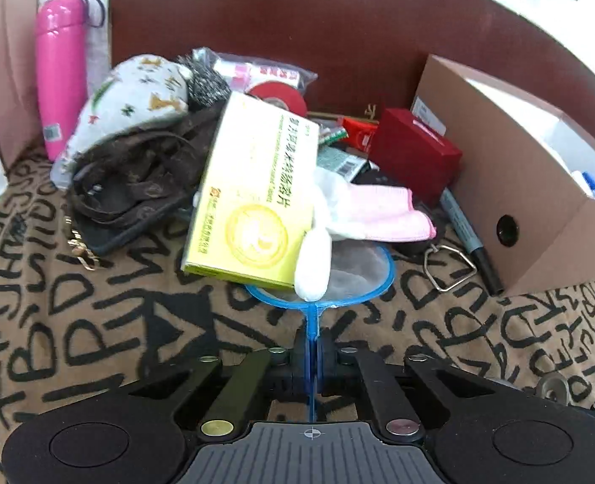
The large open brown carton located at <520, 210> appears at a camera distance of 20 cm.
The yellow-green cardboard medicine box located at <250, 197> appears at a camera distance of 17 cm.
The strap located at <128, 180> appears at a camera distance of 18 cm.
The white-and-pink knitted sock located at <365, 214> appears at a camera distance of 21 cm.
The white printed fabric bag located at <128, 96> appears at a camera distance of 18 cm.
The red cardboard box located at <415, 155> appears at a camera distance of 26 cm.
